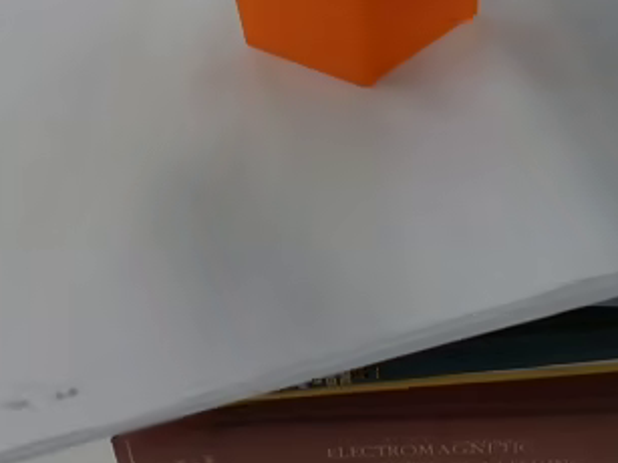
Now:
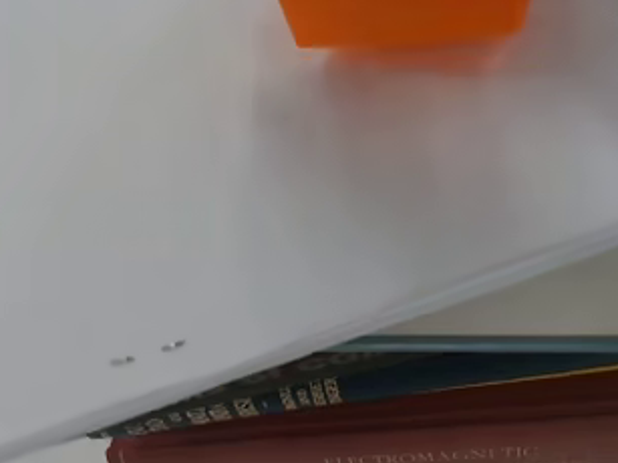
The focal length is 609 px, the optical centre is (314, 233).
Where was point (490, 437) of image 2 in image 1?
[487, 431]
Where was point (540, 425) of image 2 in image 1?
[536, 421]
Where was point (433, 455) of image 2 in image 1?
[433, 448]
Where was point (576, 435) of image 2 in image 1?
[571, 432]
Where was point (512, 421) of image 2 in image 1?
[509, 416]
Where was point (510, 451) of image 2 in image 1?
[507, 447]
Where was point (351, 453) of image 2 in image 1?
[352, 443]
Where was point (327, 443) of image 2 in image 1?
[327, 432]
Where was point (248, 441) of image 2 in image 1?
[249, 427]
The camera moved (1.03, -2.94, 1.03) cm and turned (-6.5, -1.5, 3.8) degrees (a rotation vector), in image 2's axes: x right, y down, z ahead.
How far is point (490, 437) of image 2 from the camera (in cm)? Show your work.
In image 1: (487, 431)
Lens distortion: small
Without the rotation = (487, 431) rotated by (6.5, 1.5, -3.8) degrees = (509, 346)
Disparity in y = 346 - 437 = -91 px
Pixels from centre = 346 - 233 = 113 px
Depth = (focal length · move down - pixels from centre · move ahead) / disparity = (609 · (-2.94) - 113 · 1.03) / (-91) = (-1790.46 - 116.39) / (-91) = -1906.85 / (-91) = 21.0 cm
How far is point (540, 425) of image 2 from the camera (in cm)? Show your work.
In image 1: (536, 421)
Lens distortion: small
Without the rotation = (536, 421) rotated by (6.5, 1.5, -3.8) degrees = (558, 334)
Disparity in y = 334 - 425 = -91 px
Pixels from centre = 334 - 233 = 101 px
Depth = (focal length · move down - pixels from centre · move ahead) / disparity = (609 · (-2.94) - 101 · 1.03) / (-91) = (-1790.46 - 104.03) / (-91) = -1894.49 / (-91) = 20.8 cm
